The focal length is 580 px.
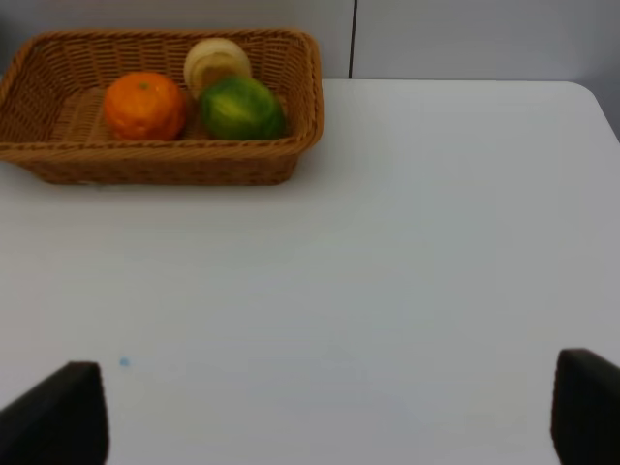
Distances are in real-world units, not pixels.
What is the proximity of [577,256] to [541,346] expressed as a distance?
10.2 cm

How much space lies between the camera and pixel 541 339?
0.436m

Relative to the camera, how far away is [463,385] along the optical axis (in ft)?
1.347

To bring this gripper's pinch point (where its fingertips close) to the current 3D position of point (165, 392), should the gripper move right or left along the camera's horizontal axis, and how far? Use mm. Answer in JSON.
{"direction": "left", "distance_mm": 103}

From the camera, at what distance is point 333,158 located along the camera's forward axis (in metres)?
0.572

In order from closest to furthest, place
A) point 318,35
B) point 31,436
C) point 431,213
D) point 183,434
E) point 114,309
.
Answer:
point 31,436, point 183,434, point 114,309, point 431,213, point 318,35

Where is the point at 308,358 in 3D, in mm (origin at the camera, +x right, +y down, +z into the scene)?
(0, 89, 423)

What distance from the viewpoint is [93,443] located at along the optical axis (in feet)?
0.372

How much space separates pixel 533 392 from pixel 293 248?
0.213 metres

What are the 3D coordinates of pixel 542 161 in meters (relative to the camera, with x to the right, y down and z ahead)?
(0.227, -0.073, 0.570)

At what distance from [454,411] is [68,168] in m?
0.370

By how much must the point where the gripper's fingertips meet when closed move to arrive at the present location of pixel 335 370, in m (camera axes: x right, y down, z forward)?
(0.015, 0.065, 0.297)

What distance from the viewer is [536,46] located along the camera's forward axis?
24.42 inches

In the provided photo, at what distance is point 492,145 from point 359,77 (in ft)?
0.554

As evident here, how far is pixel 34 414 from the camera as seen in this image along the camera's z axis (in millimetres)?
95

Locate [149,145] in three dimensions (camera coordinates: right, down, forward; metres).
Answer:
(-0.130, -0.074, 0.480)

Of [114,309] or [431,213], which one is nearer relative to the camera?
[114,309]

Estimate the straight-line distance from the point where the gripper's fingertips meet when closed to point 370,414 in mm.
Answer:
292

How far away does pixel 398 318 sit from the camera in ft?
1.466

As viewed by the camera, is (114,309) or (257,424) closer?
(257,424)

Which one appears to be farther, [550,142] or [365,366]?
[550,142]

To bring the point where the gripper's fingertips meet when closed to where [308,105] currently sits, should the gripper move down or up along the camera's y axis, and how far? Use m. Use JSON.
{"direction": "up", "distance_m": 0.148}

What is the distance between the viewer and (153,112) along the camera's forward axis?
522 millimetres

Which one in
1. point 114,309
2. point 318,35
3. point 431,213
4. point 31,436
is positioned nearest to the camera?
point 31,436

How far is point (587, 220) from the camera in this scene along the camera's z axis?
1.697ft

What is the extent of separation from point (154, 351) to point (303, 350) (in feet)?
0.356

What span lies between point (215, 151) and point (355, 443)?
249mm
